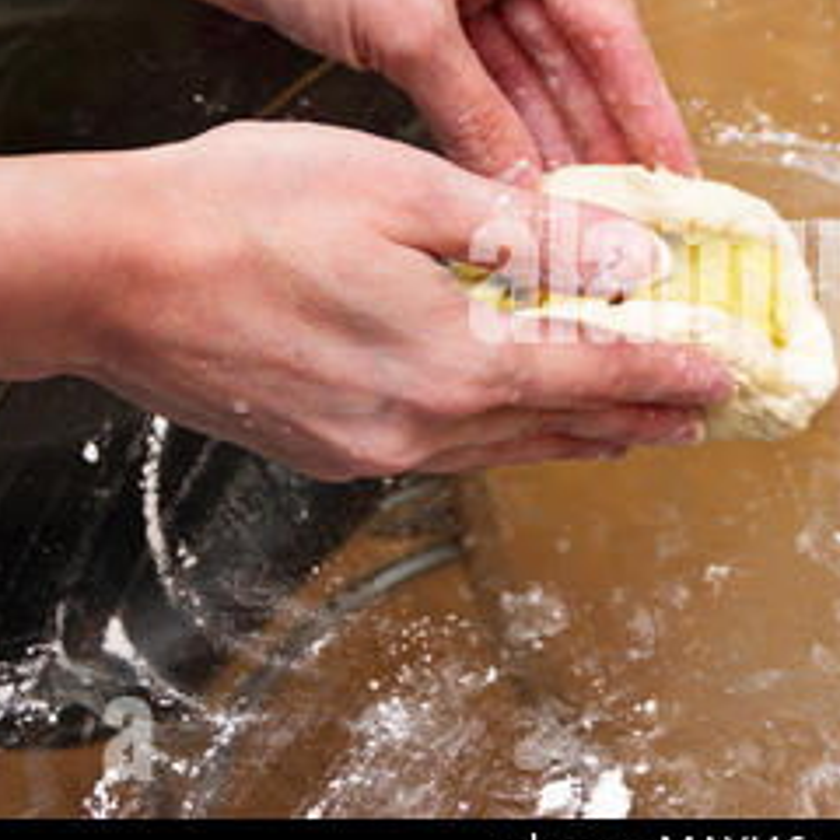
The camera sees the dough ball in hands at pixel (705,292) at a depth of 542 millimeters.
